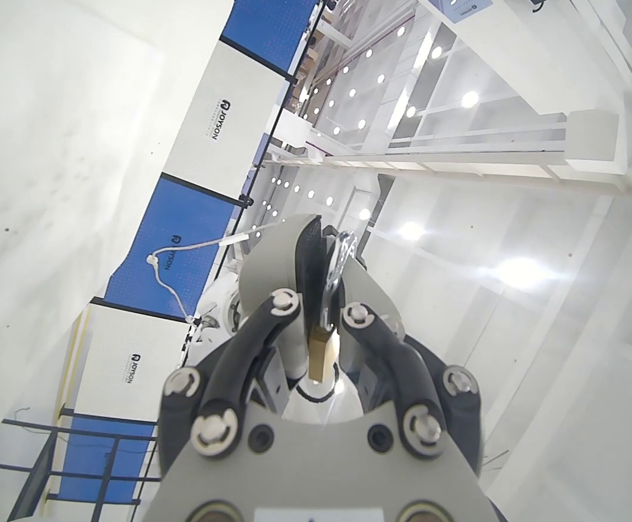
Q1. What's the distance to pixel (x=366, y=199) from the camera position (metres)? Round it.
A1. Maybe 6.64 metres.

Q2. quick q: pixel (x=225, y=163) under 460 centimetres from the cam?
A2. Yep

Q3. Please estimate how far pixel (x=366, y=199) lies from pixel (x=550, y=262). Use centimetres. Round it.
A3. Roughly 385 centimetres.

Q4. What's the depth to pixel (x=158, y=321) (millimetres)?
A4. Roughly 3529 millimetres from the viewpoint.

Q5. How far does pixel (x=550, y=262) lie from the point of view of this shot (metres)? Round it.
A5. 3.78 metres or so.

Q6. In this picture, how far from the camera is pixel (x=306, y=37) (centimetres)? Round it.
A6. 260 centimetres.

